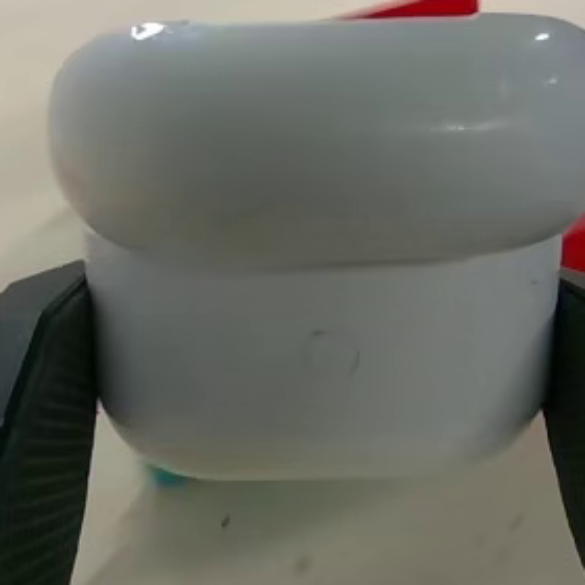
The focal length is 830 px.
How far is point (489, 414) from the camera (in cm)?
8.5
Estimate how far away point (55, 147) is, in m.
0.081
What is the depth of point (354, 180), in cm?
7.3
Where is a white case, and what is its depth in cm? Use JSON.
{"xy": [331, 266], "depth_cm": 8.0}
